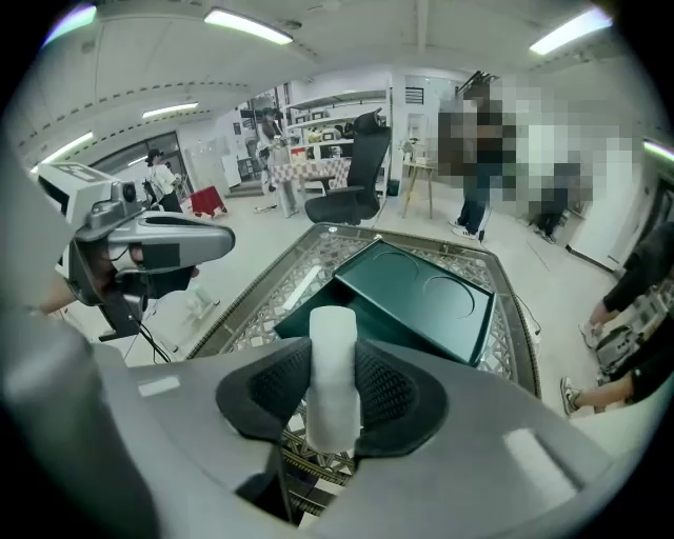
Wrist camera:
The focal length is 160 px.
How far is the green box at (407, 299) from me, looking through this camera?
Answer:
around 8.6 inches
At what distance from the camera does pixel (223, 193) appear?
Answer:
around 163.2 inches
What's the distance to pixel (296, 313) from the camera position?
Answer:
around 9.1 inches
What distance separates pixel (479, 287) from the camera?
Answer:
around 8.2 inches
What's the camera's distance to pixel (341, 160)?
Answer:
around 72.3 inches
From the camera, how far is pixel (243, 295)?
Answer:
around 13.1 inches
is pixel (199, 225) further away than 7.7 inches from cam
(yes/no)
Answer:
no
